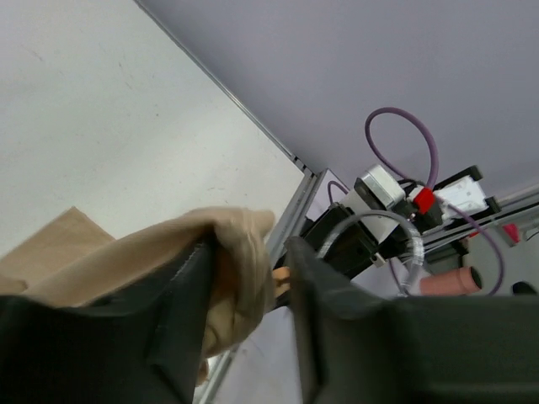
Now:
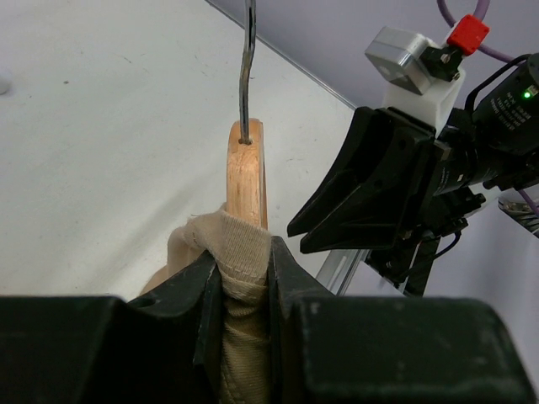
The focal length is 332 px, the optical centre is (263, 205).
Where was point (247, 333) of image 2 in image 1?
moved
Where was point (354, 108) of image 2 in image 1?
[273, 140]
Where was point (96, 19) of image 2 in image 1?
out of view
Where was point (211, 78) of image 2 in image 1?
[136, 92]
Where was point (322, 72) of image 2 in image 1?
[247, 99]
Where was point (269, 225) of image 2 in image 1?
hidden
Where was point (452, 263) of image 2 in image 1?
hidden
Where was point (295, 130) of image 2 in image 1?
[217, 157]
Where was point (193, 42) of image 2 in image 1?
[118, 47]
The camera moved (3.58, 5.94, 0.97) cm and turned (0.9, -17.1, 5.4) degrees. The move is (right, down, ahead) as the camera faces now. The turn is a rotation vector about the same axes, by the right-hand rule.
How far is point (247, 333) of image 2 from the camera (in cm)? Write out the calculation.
Same point in image 1: it moved, so can't triangulate
Estimated depth: about 9.9 cm
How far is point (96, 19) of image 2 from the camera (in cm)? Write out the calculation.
Same point in image 1: out of view, so can't triangulate
Estimated depth: about 58.6 cm
